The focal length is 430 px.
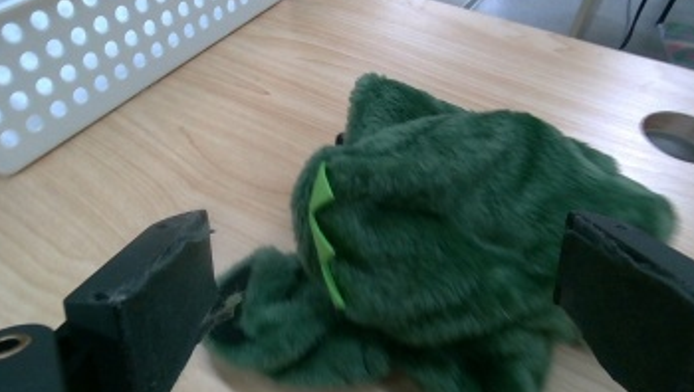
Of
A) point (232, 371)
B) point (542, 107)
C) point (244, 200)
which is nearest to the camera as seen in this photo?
point (232, 371)

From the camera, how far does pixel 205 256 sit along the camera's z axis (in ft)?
0.292

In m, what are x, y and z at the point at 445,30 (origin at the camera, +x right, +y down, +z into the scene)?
(0.080, -0.135, 0.355)

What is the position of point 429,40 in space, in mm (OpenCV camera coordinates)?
(65, -124, 345)

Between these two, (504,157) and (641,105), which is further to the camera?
(641,105)

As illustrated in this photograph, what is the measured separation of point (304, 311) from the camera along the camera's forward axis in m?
0.156

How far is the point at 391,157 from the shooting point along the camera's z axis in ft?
0.487

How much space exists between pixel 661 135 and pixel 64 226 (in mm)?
353

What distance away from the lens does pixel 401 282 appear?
14.5cm

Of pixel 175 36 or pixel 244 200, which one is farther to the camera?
pixel 175 36

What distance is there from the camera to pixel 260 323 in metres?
0.156

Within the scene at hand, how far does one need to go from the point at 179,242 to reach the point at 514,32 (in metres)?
0.352

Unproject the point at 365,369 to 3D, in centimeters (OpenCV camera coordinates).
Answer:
(0.7, 6.2, 15.3)

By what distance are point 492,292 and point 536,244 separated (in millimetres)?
22

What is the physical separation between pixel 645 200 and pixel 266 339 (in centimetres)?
14.0

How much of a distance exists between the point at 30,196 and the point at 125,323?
22.6 cm

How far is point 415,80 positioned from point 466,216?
0.612 feet

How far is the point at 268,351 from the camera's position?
152mm

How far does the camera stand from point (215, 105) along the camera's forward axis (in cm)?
28.9

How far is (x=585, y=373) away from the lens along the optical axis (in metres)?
0.173

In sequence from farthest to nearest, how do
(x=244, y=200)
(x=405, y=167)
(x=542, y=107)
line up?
(x=542, y=107) > (x=244, y=200) > (x=405, y=167)

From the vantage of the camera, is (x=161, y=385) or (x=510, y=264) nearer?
(x=161, y=385)

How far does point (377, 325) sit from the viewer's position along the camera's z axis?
0.151 meters
